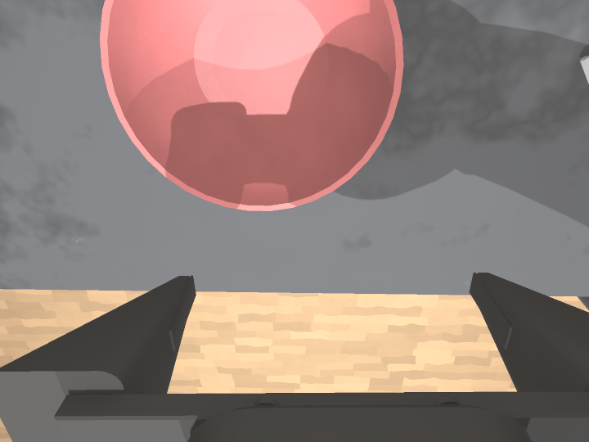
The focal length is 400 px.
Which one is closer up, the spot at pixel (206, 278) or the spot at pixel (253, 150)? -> the spot at pixel (253, 150)
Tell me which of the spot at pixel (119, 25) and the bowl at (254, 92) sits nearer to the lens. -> the spot at pixel (119, 25)
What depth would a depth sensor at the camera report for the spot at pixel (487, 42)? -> approx. 7.6 in
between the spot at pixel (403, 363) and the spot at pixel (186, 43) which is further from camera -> the spot at pixel (403, 363)
